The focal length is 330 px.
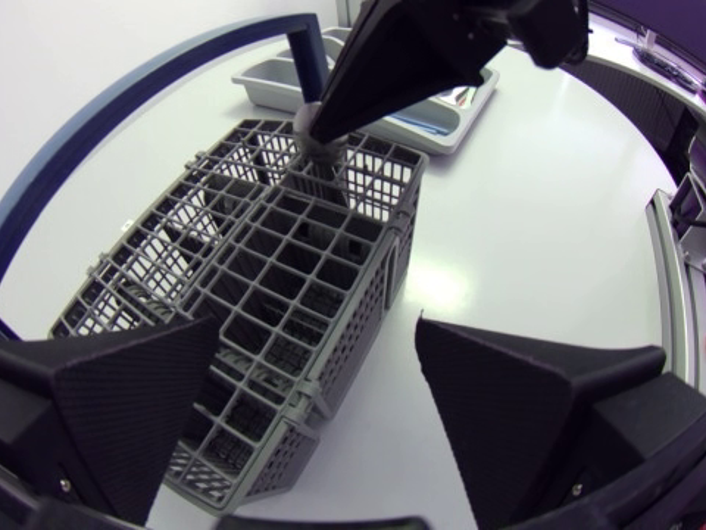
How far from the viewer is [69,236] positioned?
34.0 cm

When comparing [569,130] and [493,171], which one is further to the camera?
[569,130]

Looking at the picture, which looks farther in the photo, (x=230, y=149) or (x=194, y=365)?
(x=230, y=149)

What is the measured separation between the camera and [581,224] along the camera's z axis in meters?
0.311

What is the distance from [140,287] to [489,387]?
6.49 inches

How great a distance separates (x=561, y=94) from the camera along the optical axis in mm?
488

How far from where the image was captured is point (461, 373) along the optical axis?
7.9 cm

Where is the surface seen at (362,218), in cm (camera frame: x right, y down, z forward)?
(0.5, -2.4, 17.1)

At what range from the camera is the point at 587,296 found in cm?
26.2

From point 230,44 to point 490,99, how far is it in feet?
1.605

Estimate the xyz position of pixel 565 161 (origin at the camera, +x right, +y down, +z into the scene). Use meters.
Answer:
(0.293, -0.133, 0.372)

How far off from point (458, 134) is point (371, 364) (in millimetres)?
268

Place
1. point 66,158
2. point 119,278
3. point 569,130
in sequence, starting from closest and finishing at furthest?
point 66,158
point 119,278
point 569,130

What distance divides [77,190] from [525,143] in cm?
69.2

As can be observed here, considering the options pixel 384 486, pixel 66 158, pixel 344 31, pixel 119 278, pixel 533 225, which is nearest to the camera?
pixel 66 158

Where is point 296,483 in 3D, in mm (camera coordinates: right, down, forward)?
(-35, 153, 194)

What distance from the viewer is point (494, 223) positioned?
317mm

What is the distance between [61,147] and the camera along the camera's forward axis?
0.061 m

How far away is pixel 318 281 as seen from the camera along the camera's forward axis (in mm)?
146

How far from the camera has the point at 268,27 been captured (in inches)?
4.58

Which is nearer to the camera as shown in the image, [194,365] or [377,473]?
[194,365]

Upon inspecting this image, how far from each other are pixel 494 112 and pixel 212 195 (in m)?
0.439

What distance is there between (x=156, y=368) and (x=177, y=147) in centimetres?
47.1
